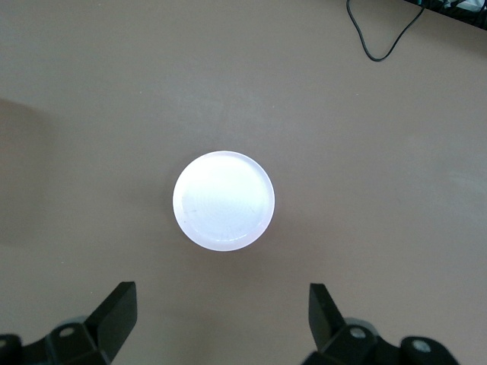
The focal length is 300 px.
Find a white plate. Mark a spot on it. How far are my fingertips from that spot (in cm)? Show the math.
Where the fingertips would meet: pixel (225, 290), depth: about 16.4 cm
White plate: pixel (224, 192), depth: about 54.8 cm
Ahead = object depth - fingertip depth = 54.8 - 16.4 = 38.4 cm
Right of the fingertips: about -2.9 cm
Down from the fingertips: about -4.4 cm
Straight-line distance = sqrt(ahead^2 + right^2 + down^2) = sqrt(38.4^2 + (-2.9)^2 + (-4.4)^2) = 38.8 cm
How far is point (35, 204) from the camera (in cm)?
53.8
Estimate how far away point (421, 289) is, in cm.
59.5
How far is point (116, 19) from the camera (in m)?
0.51
